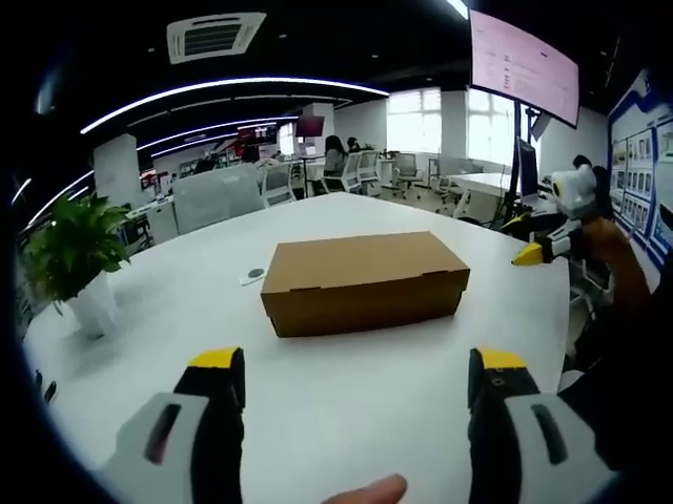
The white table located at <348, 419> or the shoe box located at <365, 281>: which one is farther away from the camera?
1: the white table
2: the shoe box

2: the shoe box

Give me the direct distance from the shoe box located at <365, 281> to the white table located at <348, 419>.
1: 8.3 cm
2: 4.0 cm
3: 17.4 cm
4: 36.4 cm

3: 17.4 cm

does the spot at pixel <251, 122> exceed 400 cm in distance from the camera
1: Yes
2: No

1: Yes

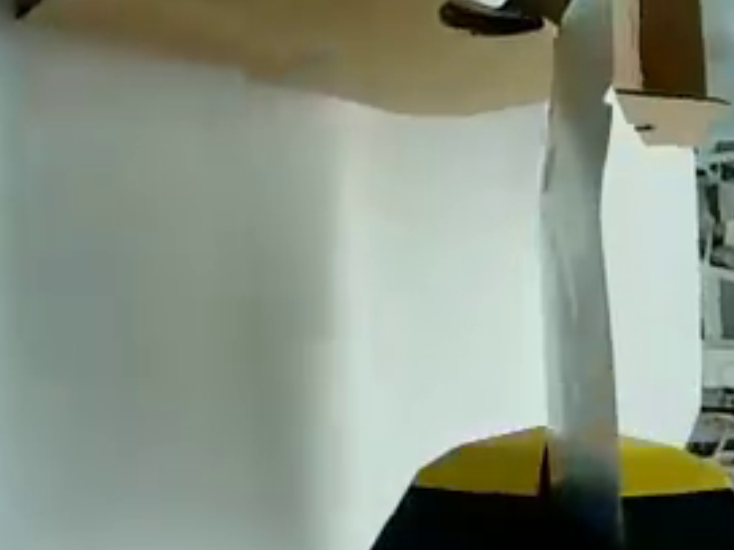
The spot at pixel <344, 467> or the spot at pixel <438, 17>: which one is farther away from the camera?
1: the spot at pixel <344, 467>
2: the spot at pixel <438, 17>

1: the spot at pixel <344, 467>

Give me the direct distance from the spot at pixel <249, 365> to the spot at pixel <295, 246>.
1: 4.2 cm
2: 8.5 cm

1: 4.2 cm

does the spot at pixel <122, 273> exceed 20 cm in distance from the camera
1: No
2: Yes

1: No

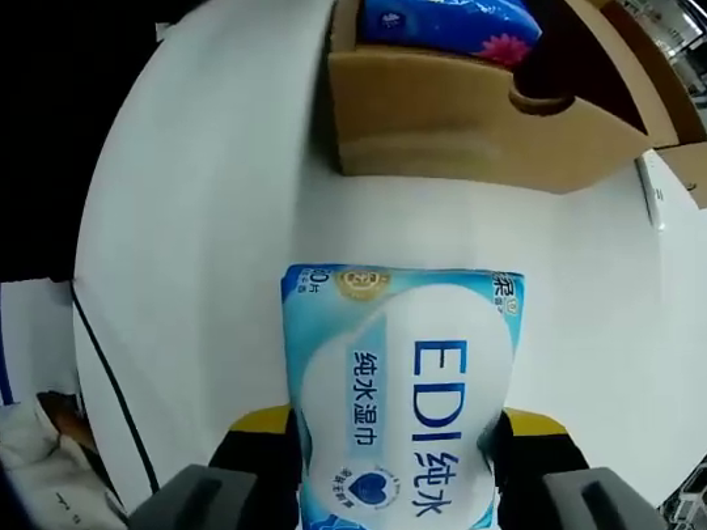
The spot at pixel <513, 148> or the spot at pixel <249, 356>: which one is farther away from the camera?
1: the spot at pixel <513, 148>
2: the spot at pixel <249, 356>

2: the spot at pixel <249, 356>

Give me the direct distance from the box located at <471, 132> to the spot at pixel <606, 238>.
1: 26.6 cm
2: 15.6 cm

2: 15.6 cm

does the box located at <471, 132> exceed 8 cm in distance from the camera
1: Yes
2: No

1: Yes

